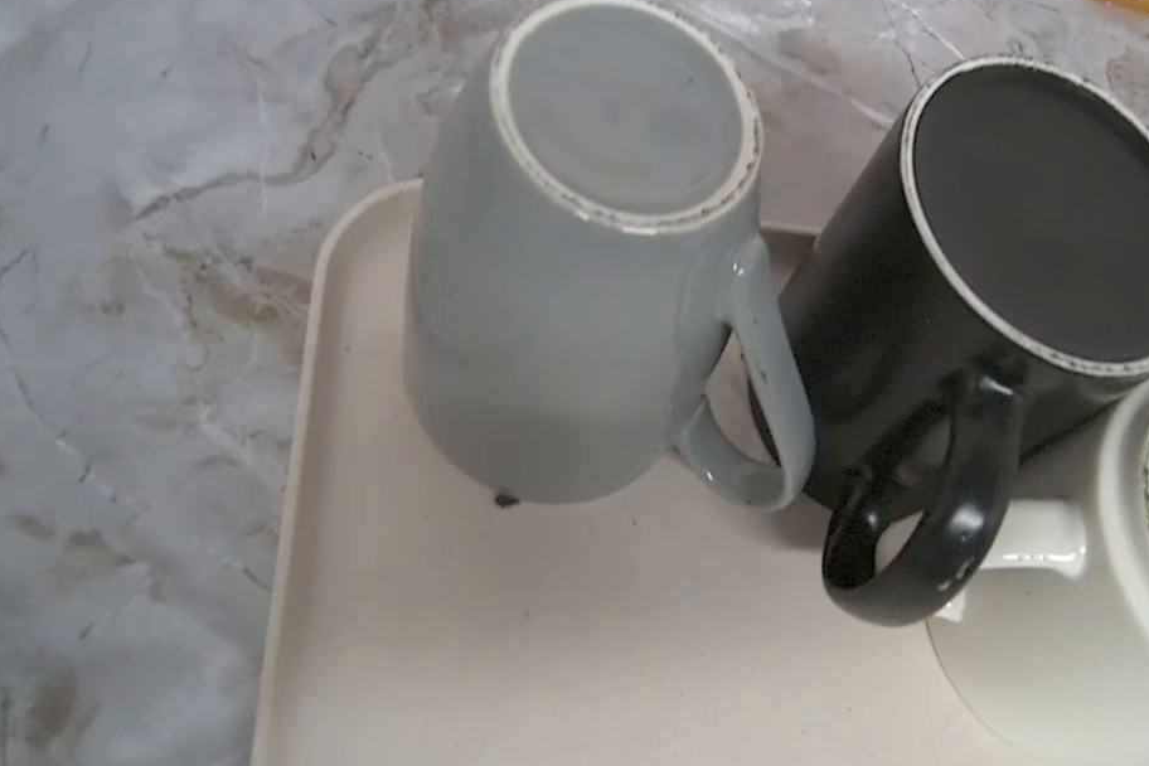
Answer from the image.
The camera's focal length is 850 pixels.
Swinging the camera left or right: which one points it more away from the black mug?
left
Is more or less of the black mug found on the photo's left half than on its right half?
less
